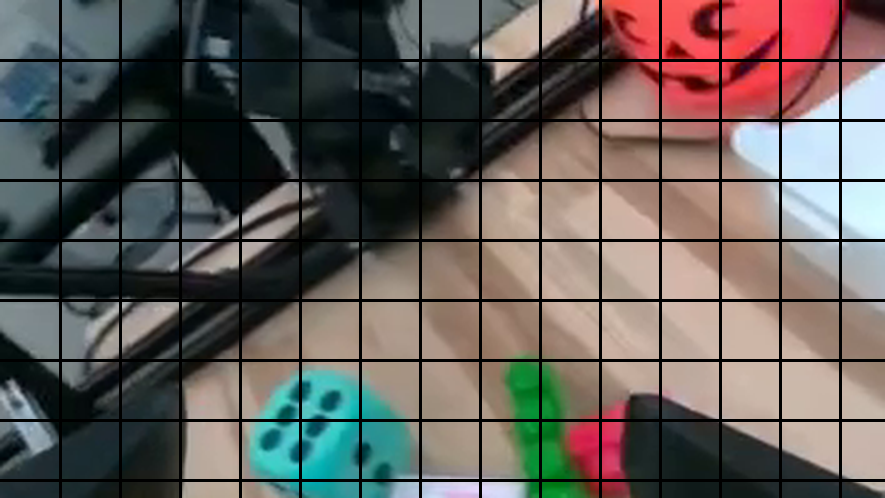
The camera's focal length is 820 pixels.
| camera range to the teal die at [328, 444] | 20in |
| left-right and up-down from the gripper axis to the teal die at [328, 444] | 1in left and 9in down |
